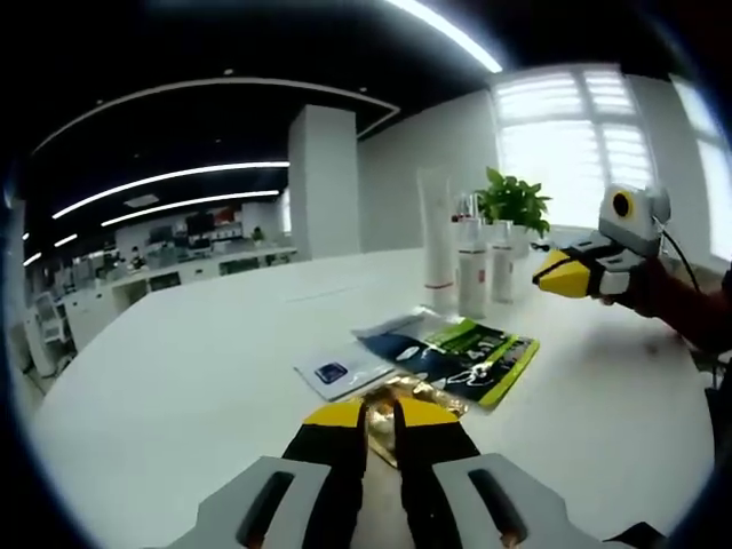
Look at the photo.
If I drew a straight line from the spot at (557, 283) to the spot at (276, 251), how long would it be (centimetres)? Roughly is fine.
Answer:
278
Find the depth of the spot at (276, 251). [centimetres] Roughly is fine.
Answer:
258
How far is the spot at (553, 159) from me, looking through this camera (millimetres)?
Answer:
1658
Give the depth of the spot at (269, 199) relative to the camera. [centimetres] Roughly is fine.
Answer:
487
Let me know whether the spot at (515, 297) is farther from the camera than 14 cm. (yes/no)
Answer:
yes
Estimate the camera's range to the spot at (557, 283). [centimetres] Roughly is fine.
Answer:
16
